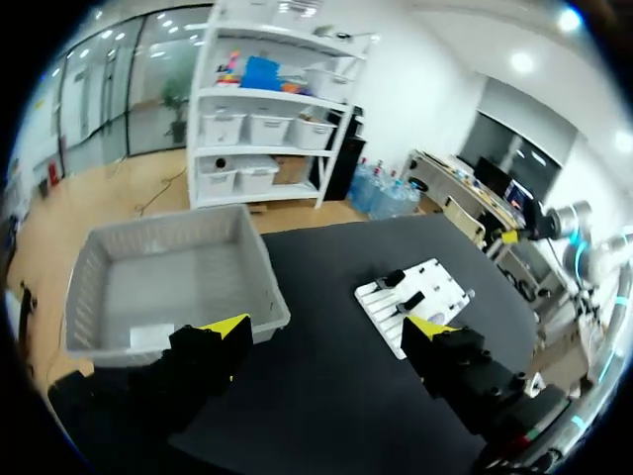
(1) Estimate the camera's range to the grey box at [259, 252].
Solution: 289 millimeters.
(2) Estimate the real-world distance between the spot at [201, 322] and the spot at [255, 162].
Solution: About 1523 millimeters.
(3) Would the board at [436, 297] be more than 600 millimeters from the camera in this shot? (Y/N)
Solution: N.
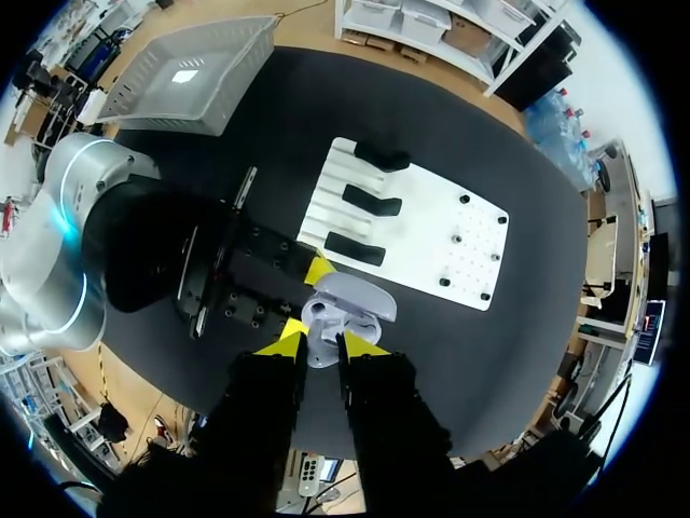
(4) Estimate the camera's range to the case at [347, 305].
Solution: 123 millimeters.
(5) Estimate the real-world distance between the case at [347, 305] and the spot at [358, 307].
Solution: About 7 millimeters.
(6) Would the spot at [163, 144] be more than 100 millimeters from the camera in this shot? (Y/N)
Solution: Y.
